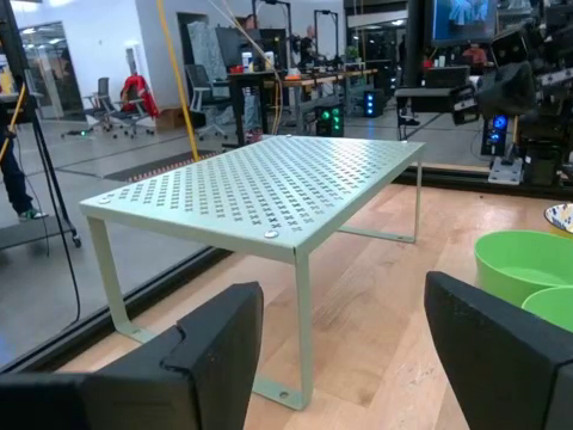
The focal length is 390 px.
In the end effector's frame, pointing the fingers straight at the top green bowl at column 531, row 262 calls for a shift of 246 mm right and 140 mm down.
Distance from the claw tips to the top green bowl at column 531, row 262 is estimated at 410 mm.
